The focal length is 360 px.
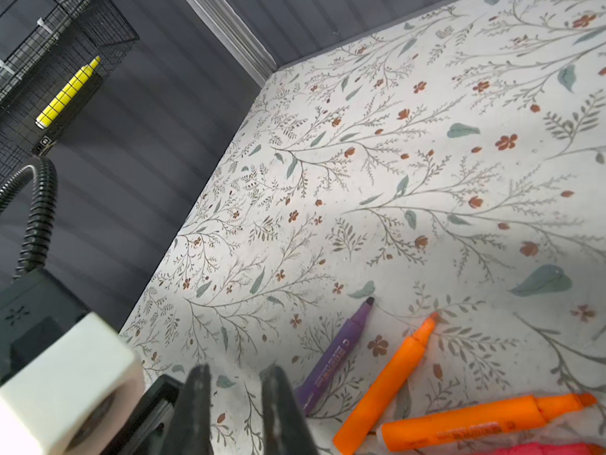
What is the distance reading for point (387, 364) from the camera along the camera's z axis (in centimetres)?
29.5

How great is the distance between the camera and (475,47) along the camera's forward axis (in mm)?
426

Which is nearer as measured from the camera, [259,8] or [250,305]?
[250,305]

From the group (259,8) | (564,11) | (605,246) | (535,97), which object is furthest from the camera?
(259,8)

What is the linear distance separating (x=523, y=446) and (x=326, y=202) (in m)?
0.271

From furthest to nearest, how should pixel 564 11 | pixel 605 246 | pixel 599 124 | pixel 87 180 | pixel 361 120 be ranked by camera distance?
pixel 87 180
pixel 361 120
pixel 564 11
pixel 599 124
pixel 605 246

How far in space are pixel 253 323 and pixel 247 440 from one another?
35.6 cm

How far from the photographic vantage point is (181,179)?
0.707 metres

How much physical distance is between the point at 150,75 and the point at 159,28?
0.305 feet

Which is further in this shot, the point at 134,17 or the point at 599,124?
the point at 134,17

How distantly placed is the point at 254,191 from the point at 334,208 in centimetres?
17.8

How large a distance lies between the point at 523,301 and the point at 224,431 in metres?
0.260

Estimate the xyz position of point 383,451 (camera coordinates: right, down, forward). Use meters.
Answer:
(0.052, 0.144, 0.281)

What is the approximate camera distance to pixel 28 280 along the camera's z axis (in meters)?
0.098

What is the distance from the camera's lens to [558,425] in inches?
9.44

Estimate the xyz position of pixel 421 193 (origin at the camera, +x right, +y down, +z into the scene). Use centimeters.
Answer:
(11.0, -3.3, 37.1)

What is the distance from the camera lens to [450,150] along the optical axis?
37.6 cm

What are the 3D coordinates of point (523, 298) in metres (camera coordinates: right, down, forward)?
(0.145, 0.043, 0.279)

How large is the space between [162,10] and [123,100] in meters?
0.197

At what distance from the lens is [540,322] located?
10.54 inches

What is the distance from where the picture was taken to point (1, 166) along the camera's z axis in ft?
1.592

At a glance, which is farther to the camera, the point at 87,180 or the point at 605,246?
the point at 87,180

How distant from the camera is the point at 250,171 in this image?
0.604 meters
